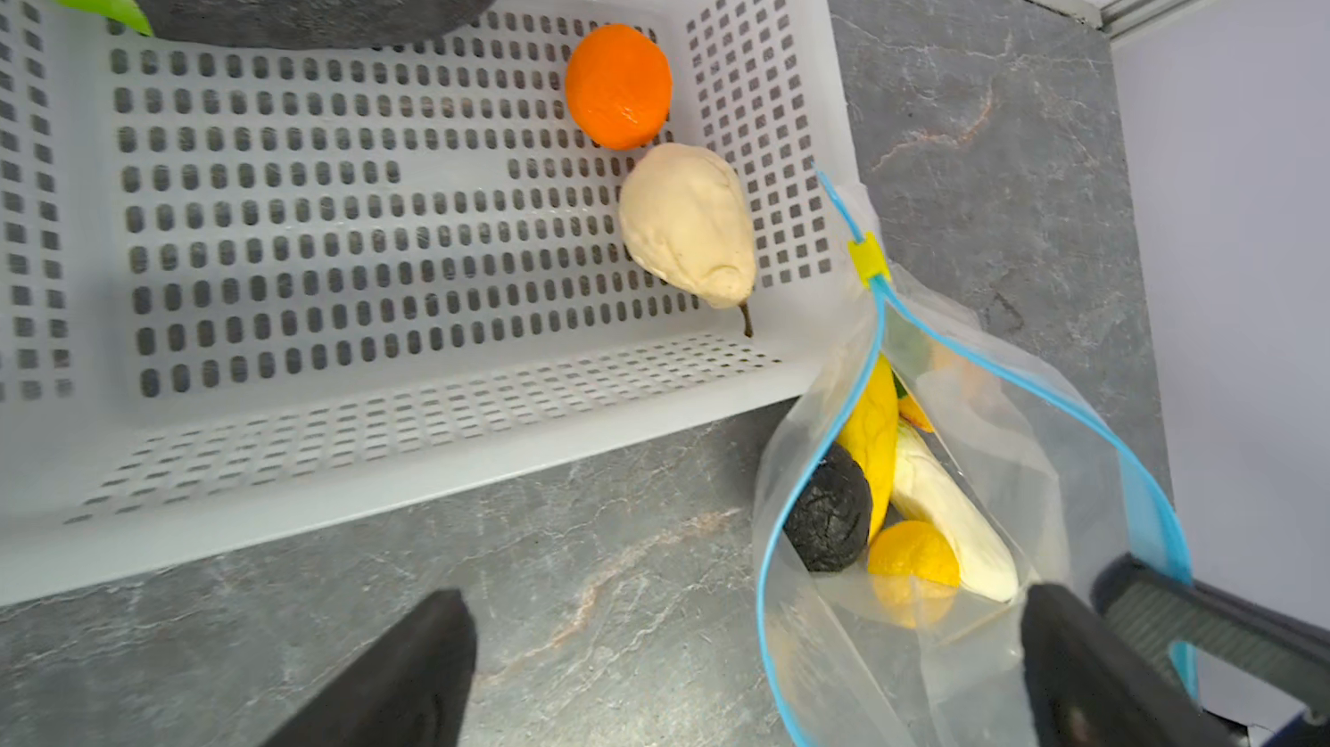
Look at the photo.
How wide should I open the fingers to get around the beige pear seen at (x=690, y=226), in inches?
3.0 in

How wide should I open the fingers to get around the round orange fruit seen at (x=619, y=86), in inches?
2.2 in

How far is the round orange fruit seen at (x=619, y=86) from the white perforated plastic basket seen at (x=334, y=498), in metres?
0.213 m

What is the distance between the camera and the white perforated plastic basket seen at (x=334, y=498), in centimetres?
18.8 cm

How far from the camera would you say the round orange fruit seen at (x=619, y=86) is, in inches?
12.3 in

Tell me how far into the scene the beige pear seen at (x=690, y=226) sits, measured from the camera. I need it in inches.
11.8 in

